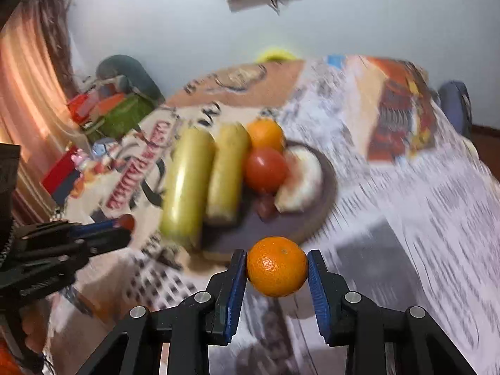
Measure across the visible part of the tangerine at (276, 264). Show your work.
True span ≈ 3.1 cm
Edge pixels: (274, 236), (280, 297)
Span in the image = √((280 - 274)² + (297 - 236)²) = 61 px
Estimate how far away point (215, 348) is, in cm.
13.6
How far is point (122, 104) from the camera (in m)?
1.117
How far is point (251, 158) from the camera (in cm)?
21.8
